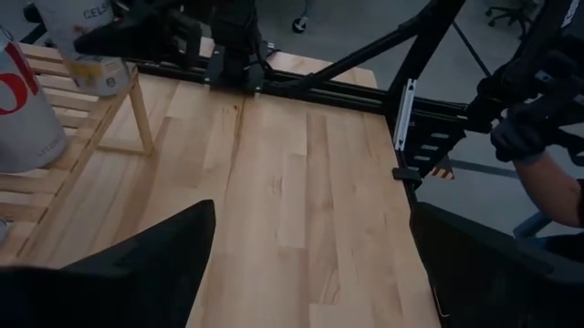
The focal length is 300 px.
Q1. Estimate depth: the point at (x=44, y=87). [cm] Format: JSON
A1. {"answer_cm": 32.8}

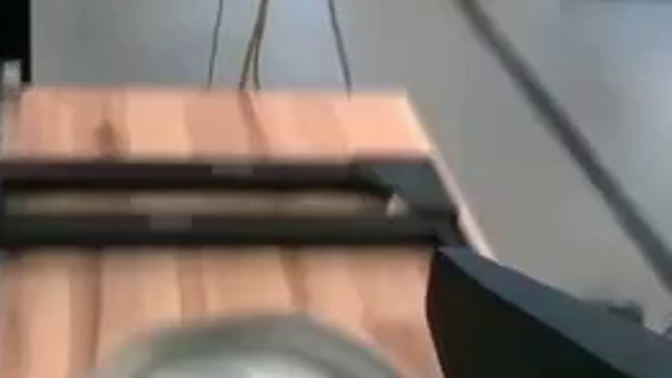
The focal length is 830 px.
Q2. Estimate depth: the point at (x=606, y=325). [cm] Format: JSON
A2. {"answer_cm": 8.9}

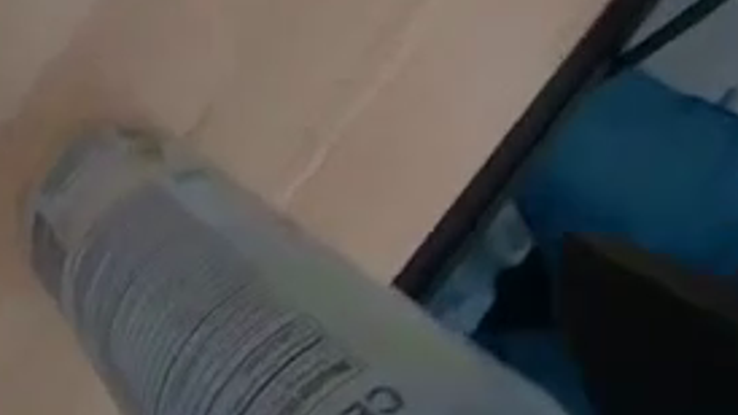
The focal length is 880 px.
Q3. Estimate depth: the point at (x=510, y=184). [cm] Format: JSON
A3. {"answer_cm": 33.6}

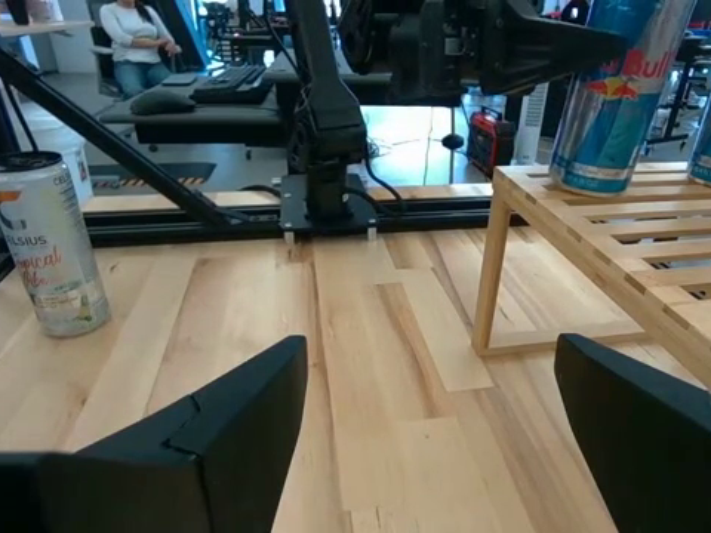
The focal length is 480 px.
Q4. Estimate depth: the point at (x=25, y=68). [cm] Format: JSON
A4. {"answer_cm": 51.5}

